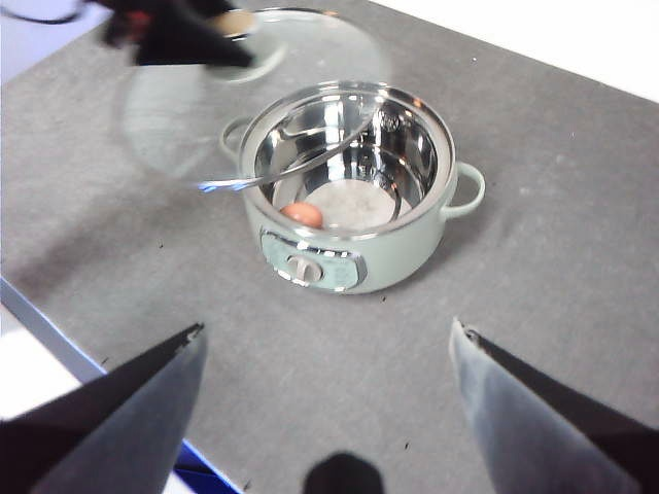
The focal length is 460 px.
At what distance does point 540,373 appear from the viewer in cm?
10.1

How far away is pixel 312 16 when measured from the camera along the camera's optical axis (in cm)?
55.0

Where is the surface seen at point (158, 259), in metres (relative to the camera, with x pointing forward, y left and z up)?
(0.603, 0.233, -0.018)

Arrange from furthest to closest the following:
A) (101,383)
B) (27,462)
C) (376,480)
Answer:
(376,480) > (101,383) > (27,462)

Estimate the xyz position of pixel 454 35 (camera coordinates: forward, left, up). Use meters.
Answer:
(0.825, -0.207, 0.372)

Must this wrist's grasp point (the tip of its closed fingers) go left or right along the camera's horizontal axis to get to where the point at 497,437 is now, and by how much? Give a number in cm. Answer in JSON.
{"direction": "right", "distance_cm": 3.6}

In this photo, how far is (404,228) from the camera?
1.497 feet

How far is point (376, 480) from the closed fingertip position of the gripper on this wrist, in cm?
36.1

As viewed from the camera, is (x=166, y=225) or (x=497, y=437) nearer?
(x=497, y=437)

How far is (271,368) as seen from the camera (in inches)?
20.42

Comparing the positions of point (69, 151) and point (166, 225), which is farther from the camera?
point (69, 151)

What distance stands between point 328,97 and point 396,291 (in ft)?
0.80

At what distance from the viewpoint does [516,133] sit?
0.69 meters

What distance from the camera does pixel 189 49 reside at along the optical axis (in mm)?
432

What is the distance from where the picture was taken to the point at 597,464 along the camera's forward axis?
7.5 cm

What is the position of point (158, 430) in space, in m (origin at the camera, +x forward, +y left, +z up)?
(0.098, 0.038, -0.039)

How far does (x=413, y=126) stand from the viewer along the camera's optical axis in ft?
1.76

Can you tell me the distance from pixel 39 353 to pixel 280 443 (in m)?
0.31

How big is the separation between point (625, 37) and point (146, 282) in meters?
0.75

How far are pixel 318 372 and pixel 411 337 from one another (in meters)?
0.11

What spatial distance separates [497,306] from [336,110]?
0.30 metres

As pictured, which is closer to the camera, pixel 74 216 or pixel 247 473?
pixel 247 473

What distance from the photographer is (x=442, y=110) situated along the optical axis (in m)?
0.72

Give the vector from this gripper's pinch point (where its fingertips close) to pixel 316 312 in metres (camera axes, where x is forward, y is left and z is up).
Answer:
(0.419, 0.025, -0.054)

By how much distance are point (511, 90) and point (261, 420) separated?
0.61 m

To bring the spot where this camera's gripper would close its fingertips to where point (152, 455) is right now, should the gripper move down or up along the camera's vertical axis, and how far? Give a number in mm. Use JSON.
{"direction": "down", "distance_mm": 18}

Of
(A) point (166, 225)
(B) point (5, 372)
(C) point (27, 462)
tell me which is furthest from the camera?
(A) point (166, 225)
